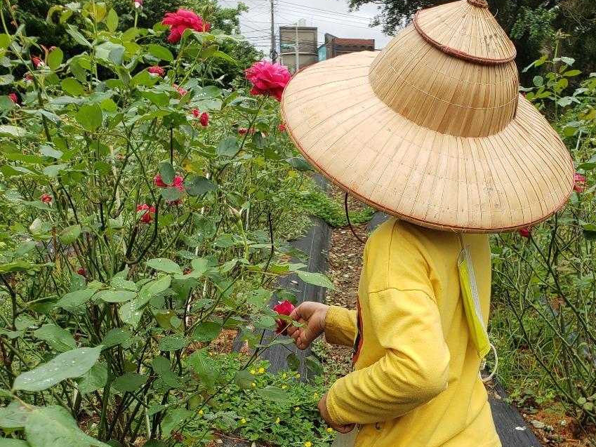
Depth order question: does the surface at (x=44, y=438) come after the yellow long-sleeve shirt going away from the camera? Format: JSON
=> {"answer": false}
Estimate the distance that separates the yellow long-sleeve shirt at pixel (x=411, y=363) and the conical bamboo hat at pixel (x=434, y=125). Measure in m. Format: JSON
=> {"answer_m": 0.34}
Where along the depth axis is the conical bamboo hat, counting from the camera, in m? Format: JSON
=> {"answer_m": 1.38}
Along the viewing direction, how far away is the surface at (x=388, y=317), in m? Format: JSON
=> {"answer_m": 1.34}
I want to know how far the surface at (x=484, y=210) is from the camera. Measure in m. Format: JSON
=> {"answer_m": 1.35}
What distance is the surface at (x=442, y=98) from the camera at, in m? Format: JSON
=> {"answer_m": 1.36}
